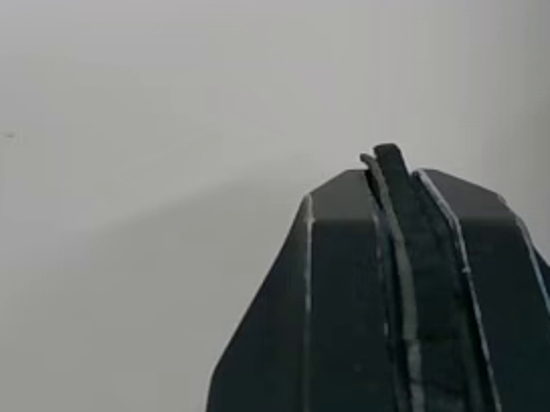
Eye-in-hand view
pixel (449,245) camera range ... 3 in
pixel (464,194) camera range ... 3 in
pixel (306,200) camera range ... 3 in
